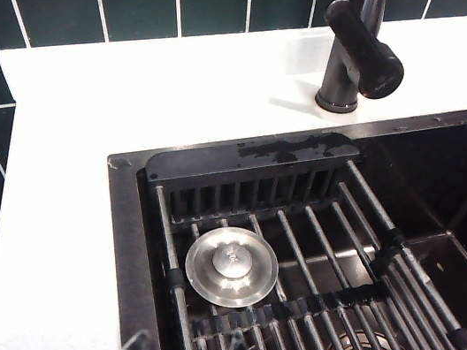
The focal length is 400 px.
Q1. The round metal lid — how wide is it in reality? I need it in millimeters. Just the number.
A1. 84

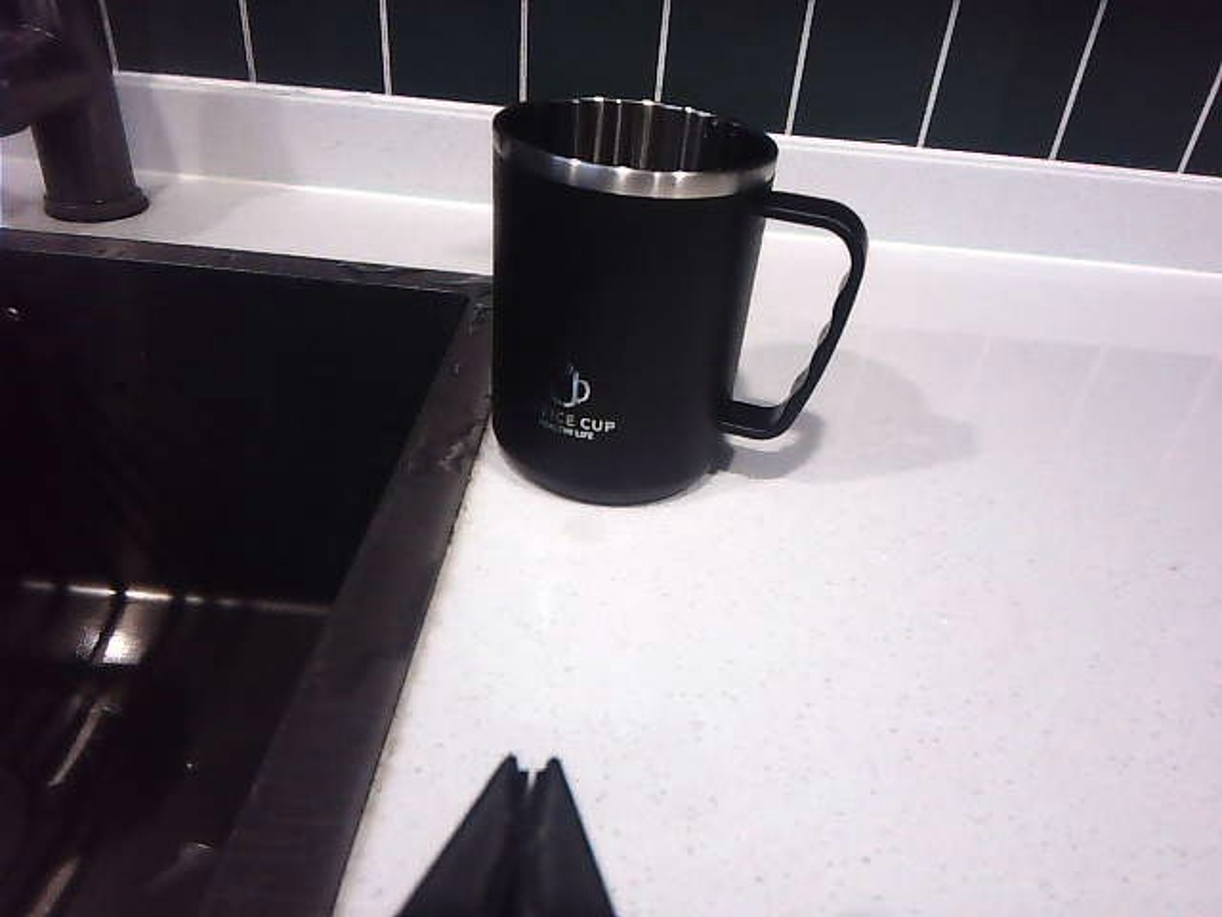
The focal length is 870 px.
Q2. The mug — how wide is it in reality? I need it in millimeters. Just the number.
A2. 108

